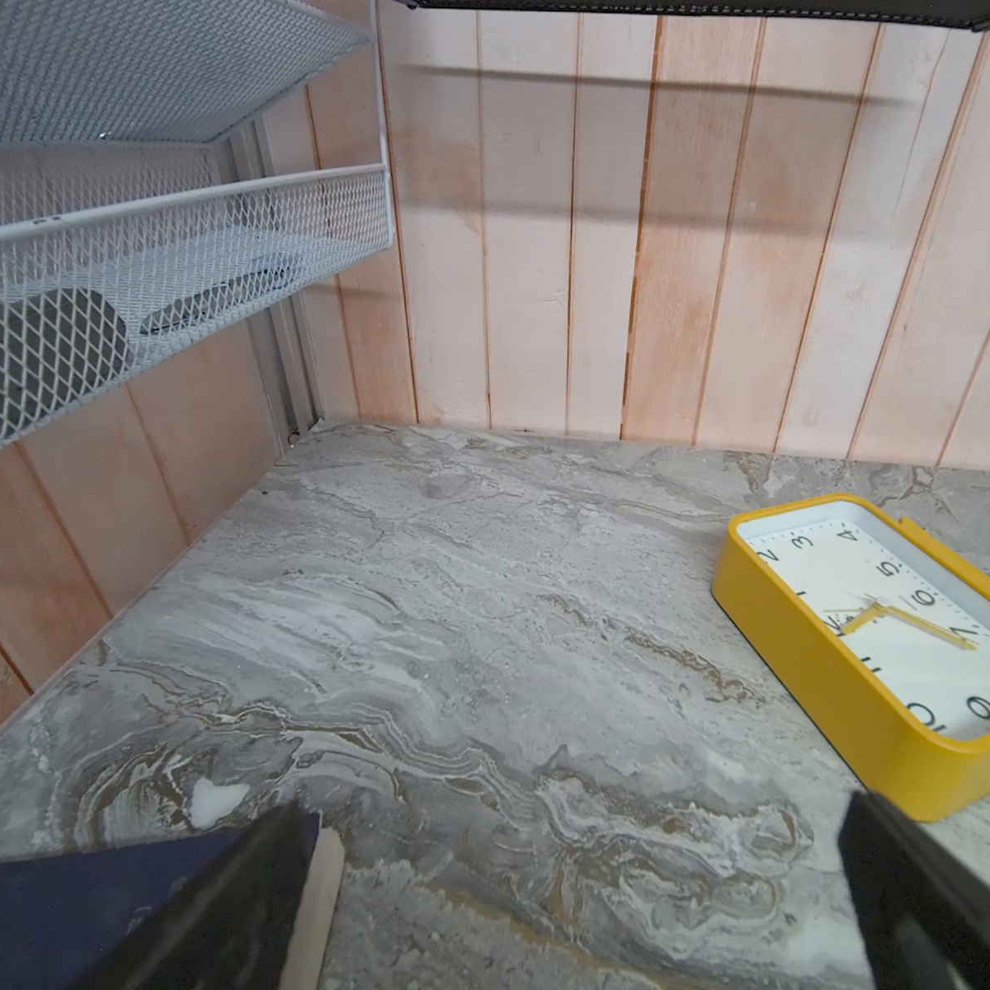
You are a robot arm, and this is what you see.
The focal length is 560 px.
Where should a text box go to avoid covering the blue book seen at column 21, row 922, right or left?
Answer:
right
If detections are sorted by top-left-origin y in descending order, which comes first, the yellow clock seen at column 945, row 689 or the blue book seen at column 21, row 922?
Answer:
the blue book
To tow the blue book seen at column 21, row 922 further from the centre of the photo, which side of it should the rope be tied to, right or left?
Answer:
left
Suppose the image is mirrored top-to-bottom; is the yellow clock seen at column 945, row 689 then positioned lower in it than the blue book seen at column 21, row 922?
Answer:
yes
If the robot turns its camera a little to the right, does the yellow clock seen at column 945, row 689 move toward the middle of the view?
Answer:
yes
